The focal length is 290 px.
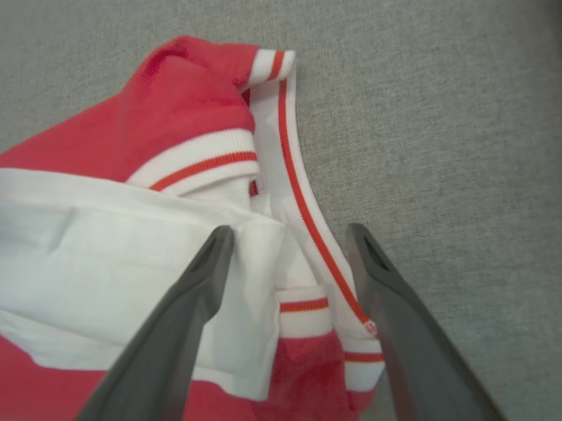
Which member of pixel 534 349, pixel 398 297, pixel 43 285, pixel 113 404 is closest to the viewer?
pixel 113 404

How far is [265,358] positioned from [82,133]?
0.494 feet

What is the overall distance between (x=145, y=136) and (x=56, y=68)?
123 millimetres

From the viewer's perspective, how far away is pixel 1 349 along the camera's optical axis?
0.502ft

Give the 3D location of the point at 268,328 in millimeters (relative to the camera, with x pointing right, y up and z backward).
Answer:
(-4, -42, -102)

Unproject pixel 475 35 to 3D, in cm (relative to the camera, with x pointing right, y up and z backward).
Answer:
(8.0, 7.2, -11.6)

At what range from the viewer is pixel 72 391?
13.8 cm

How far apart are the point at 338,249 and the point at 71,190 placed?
0.374 feet

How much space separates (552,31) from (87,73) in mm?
230

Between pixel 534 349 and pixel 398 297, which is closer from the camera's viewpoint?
pixel 398 297

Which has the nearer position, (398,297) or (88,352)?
(398,297)

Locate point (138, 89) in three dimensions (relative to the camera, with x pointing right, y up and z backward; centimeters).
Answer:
(-5.8, 5.0, -11.5)

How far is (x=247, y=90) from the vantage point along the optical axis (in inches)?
5.32

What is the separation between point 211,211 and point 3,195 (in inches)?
4.00

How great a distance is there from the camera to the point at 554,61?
4.22 inches

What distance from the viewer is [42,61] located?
17.9cm

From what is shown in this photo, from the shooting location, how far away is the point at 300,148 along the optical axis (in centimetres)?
12.6

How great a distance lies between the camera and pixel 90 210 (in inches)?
4.59

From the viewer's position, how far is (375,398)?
109mm

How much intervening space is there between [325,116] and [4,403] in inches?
9.14

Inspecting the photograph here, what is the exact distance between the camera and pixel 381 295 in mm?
76

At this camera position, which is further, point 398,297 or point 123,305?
point 123,305

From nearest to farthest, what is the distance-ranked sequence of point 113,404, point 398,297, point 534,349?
point 113,404 < point 398,297 < point 534,349
